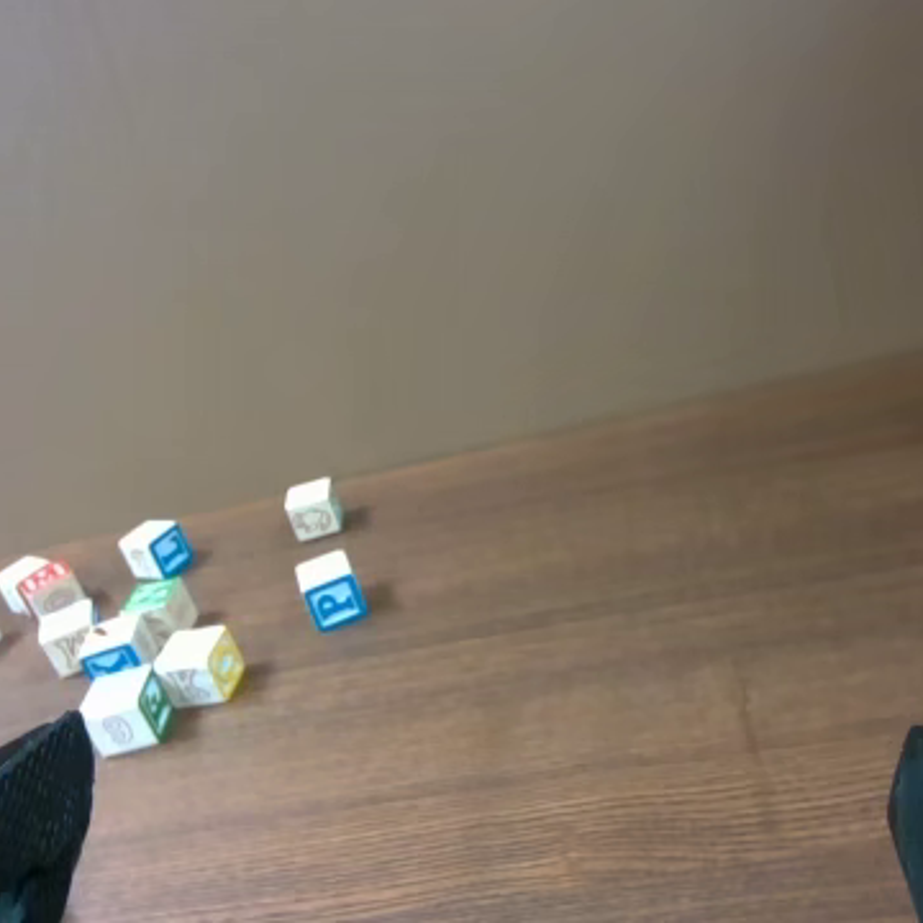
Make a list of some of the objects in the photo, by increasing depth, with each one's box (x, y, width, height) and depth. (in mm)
- white letter cube: [79, 667, 95, 89]; 398 mm
- white letter cube: [154, 626, 90, 82]; 417 mm
- white letter cube: [79, 613, 83, 66]; 456 mm
- white letter cube: [295, 549, 74, 82]; 462 mm
- white letter cube: [38, 597, 57, 80]; 479 mm
- white letter cube: [123, 577, 74, 69]; 491 mm
- white letter cube: [18, 561, 69, 57]; 548 mm
- white letter cube: [285, 477, 59, 64]; 560 mm
- white letter cube: [118, 520, 74, 59]; 571 mm

